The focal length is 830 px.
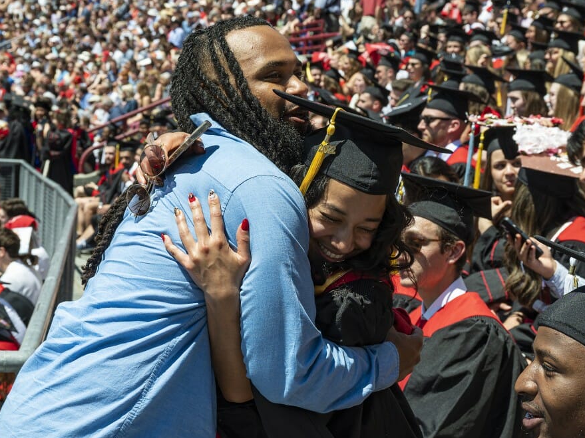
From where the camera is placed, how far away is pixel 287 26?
21203mm

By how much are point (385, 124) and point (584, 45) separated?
828 cm

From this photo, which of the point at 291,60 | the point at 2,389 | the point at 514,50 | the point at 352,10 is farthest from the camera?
the point at 352,10

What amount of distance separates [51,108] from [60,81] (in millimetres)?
8079

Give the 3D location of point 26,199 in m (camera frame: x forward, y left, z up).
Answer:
(11.64, 3.70, 0.27)

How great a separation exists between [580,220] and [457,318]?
6.01 feet

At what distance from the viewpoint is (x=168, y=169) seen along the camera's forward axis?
2179mm

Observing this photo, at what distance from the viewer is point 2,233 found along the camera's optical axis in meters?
7.33

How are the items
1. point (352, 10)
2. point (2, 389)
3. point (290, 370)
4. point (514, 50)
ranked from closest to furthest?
point (290, 370)
point (2, 389)
point (514, 50)
point (352, 10)

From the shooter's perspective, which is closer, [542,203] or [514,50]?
[542,203]

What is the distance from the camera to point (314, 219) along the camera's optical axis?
2.23m

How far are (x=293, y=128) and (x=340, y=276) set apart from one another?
0.42 meters

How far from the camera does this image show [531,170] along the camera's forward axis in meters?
4.90

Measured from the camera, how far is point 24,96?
22.6m

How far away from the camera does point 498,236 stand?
5.37 metres

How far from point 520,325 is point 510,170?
1543 millimetres

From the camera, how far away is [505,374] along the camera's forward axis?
3.20 m

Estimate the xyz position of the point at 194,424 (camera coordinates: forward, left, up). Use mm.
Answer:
(2001, 237, -494)

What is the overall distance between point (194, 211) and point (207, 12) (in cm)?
2355

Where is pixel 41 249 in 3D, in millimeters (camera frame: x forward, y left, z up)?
(8068, 2420, -295)

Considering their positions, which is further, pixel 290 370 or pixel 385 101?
pixel 385 101

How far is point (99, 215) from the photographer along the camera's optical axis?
12.3 m

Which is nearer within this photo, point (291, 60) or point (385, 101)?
point (291, 60)
